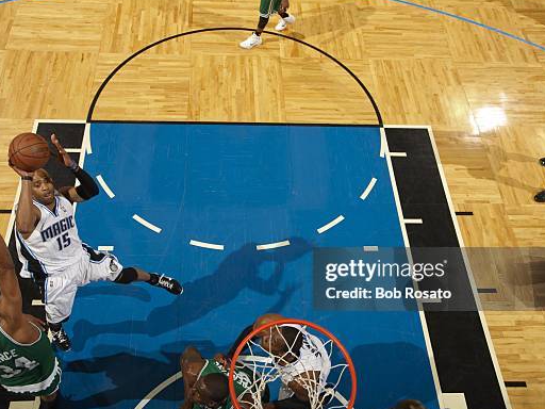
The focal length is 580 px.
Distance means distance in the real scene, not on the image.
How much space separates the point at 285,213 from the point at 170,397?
7.44ft

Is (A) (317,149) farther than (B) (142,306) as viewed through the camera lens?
Yes

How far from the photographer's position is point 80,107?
22.4 ft

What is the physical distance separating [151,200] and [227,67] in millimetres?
2301

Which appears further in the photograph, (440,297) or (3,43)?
(3,43)

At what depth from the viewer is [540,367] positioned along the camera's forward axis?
533 centimetres

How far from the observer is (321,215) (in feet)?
20.3

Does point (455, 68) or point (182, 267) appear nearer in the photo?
point (182, 267)

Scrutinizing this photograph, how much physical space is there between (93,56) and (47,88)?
77 centimetres

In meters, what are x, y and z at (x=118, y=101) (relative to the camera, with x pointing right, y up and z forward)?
(-1.87, 1.25, 6.95)

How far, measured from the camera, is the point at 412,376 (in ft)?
17.0

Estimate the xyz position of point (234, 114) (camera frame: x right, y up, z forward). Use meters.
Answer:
(-0.46, 1.09, 6.99)

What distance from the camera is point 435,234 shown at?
6130mm

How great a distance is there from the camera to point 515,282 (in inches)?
232

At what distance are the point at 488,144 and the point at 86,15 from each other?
18.3 feet

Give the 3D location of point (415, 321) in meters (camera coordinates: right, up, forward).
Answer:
(1.36, -1.11, 5.52)

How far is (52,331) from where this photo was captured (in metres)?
4.94

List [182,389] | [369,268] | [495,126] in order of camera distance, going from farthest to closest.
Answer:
[495,126] > [369,268] > [182,389]

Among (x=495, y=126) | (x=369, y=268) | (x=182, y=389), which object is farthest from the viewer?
(x=495, y=126)

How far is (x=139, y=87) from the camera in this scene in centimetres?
713

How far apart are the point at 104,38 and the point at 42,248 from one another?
4.14 meters

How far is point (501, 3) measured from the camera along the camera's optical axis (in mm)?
8791

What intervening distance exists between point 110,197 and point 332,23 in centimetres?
415
